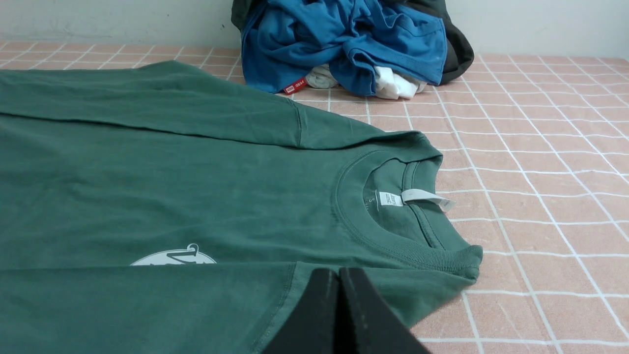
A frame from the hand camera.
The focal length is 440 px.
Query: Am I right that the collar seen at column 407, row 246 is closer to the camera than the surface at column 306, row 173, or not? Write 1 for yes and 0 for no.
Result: 1
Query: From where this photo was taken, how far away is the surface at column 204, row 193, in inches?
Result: 15.9 inches
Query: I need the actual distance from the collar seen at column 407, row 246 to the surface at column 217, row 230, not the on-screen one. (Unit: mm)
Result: 154 millimeters
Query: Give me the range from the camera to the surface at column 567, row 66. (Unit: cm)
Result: 67.9 centimeters
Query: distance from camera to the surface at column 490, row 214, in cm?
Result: 38.8 centimeters
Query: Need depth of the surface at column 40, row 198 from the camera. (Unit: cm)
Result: 39.0 centimeters
